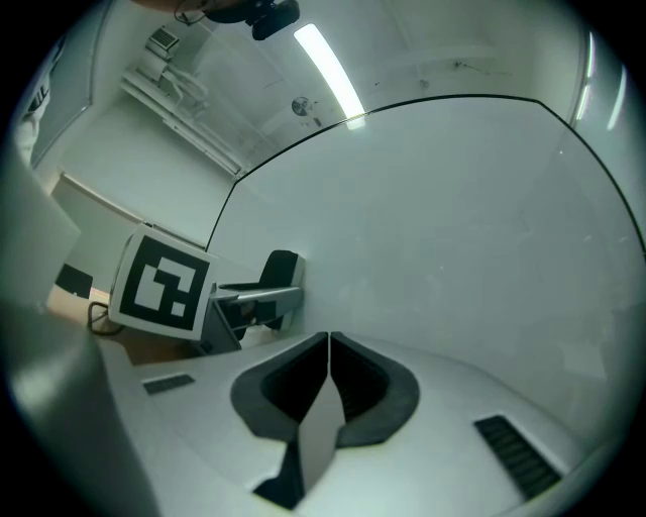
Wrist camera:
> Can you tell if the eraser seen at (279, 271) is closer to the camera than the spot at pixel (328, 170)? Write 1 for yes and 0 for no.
1
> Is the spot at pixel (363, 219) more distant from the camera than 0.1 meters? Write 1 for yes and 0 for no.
1
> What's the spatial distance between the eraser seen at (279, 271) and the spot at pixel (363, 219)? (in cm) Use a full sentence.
The direct distance between the eraser seen at (279, 271) and the spot at pixel (363, 219) works out to 13.9 centimeters.
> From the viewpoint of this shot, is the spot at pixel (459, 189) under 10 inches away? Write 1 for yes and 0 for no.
1
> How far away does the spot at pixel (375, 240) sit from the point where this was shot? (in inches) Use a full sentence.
The estimated depth of the spot at pixel (375, 240) from the camera is 7.4 inches.
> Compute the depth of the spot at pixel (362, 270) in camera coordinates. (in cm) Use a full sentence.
Looking through the camera, the spot at pixel (362, 270) is about 18.2 centimeters away.
